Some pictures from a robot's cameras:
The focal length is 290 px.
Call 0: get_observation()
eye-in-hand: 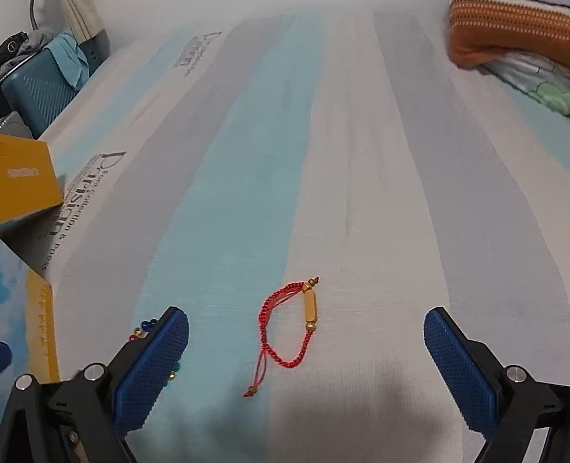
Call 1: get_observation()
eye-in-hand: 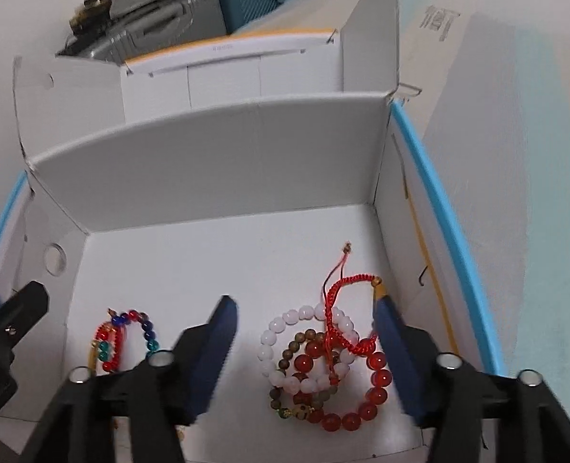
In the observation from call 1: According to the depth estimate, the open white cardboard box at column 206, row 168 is 228 mm from the camera.
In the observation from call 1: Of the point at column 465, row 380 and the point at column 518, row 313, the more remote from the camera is the point at column 518, row 313.
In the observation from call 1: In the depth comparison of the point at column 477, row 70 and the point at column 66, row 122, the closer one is the point at column 66, row 122.
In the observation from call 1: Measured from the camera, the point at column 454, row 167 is 294 mm away.
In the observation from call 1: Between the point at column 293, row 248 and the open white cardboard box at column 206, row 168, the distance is 101 mm.
